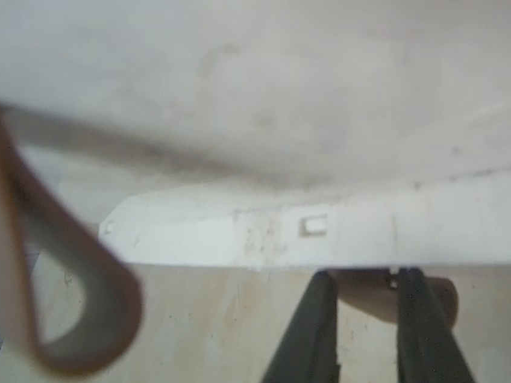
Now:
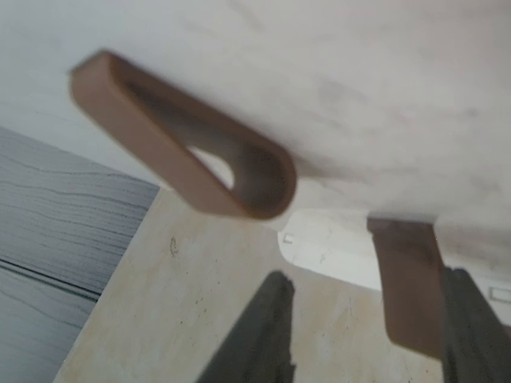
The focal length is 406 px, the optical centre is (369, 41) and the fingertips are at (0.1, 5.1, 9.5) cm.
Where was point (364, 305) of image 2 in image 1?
[251, 288]
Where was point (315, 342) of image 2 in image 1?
[204, 346]
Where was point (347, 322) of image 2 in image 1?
[236, 313]
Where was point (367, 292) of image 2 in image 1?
[253, 273]
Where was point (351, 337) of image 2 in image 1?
[239, 330]
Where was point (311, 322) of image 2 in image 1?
[198, 323]
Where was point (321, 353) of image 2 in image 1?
[209, 358]
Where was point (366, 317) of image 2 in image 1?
[254, 300]
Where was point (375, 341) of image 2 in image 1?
[264, 327]
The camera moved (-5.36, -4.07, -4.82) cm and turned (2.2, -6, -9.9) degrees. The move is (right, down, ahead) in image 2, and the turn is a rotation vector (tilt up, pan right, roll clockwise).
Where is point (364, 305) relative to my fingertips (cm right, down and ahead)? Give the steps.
Same point in image 1: (251, 288)
Lens distortion: small
Corrected for the turn = (251, 288) rotated by (-2.2, 6, 9.9) degrees = (252, 282)
Parallax in x = 252 - 364 = -112 px
Pixels from centre = 252 - 369 = -117 px
Depth = (focal length * move right - pixels from centre * move ahead) / parallax = (406 * (-5.36) - (-117) * (-4.82)) / (-112) = (-2176.16 - 563.94) / (-112) = -2740.1 / (-112) = 24.5 cm
Right of the camera ~ -0.3 cm
Down from the camera ~ 14.8 cm
From the fingertips = (right, down, depth) - fingertips = (-0.3, 14.8, 24.5) - (0.1, 5.1, 9.5) = (-0.4, 9.7, 15.0) cm
Between the fingers? no
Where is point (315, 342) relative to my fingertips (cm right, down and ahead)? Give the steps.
Same point in image 1: (204, 346)
Lens distortion: small
Corrected for the turn = (204, 346) rotated by (-2.2, 6, 9.9) degrees = (198, 328)
Parallax in x = 198 - 315 = -117 px
Pixels from centre = 198 - 369 = -171 px
Depth = (focal length * move right - pixels from centre * move ahead) / parallax = (406 * (-5.36) - (-171) * (-4.82)) / (-117) = (-2176.16 - 824.22) / (-117) = -3000.38 / (-117) = 25.6 cm
Right of the camera ~ -3.4 cm
Down from the camera ~ 17.7 cm
From the fingertips = (right, down, depth) - fingertips = (-3.4, 17.7, 25.6) - (0.1, 5.1, 9.5) = (-3.5, 12.6, 16.1) cm
Between the fingers? no
